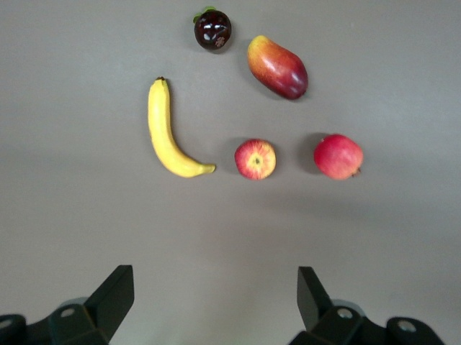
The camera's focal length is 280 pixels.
Operator: In a mirror-image copy of this photo, is the pinkish-red round fruit at <338, 157> to the left or right of the apple at <255, 156>?
Robot: left
Operator: If you edit the photo so the apple at <255, 156> and the curved yellow banana at <170, 154> trade places, would the apple at <255, 156> then be on the right or left of the curved yellow banana at <170, 154>?
Robot: left
Operator: Camera's view: is leftward or rightward the way to push the pinkish-red round fruit at <338, 157> so it ends up touching the small dark fruit at <213, 28>?
Robot: leftward
